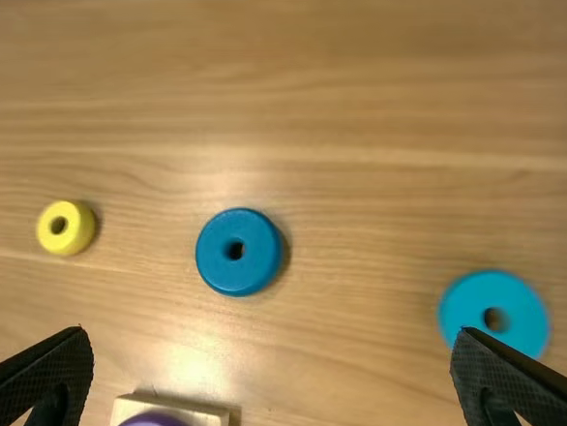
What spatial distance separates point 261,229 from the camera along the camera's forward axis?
278 millimetres

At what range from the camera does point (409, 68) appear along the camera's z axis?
1.022 feet

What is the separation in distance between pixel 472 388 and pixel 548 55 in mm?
308

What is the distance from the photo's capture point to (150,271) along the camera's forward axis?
307mm

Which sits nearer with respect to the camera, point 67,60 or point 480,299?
point 480,299

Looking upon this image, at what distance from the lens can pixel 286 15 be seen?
13.71 inches

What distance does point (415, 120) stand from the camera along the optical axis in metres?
0.30

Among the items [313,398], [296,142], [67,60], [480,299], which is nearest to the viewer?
[480,299]

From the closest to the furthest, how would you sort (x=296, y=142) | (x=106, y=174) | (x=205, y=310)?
1. (x=205, y=310)
2. (x=296, y=142)
3. (x=106, y=174)

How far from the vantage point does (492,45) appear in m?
0.30

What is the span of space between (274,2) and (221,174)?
179 millimetres

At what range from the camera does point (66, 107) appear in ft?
1.22

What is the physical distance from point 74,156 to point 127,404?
0.756 feet

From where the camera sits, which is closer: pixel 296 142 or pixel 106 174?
pixel 296 142

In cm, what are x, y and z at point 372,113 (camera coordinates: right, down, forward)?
(7.2, -8.1, 30.7)

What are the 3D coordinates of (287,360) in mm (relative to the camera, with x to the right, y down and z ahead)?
(3, 106, 270)

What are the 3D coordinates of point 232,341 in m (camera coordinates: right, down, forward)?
(-0.038, 0.096, 0.280)

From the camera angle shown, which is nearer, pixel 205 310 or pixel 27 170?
pixel 205 310

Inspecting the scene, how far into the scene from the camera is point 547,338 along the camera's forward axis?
0.23m

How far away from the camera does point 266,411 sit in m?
0.26

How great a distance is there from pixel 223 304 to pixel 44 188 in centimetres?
21.6

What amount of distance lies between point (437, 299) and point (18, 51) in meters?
0.49

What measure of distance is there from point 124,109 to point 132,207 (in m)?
0.10
